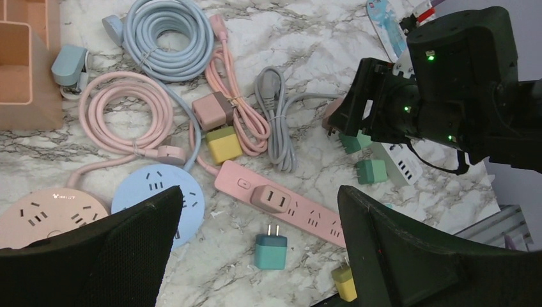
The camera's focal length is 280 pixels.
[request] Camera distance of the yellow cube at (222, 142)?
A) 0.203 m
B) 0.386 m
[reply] B
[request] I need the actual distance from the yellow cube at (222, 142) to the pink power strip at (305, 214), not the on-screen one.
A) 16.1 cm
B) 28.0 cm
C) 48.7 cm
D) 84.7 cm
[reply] A
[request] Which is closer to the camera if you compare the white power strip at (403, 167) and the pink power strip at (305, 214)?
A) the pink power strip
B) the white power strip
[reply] A
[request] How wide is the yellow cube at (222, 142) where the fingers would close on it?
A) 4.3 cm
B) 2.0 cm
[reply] A
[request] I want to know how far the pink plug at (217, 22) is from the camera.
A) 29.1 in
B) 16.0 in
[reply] B
